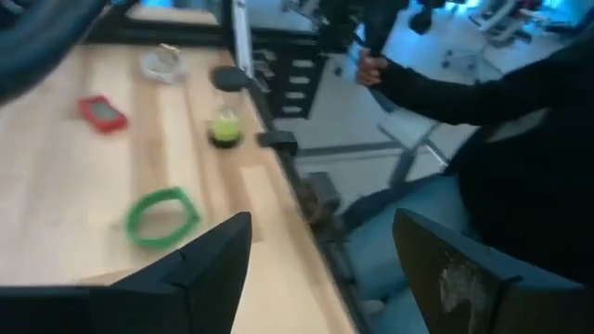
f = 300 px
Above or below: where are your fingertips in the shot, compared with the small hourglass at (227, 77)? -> below
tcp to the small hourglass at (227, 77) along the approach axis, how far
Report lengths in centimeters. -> 28 centimetres
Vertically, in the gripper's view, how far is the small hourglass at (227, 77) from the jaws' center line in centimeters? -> 4 centimetres up
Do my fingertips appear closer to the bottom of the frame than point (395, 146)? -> yes
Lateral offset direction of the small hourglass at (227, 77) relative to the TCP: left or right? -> left
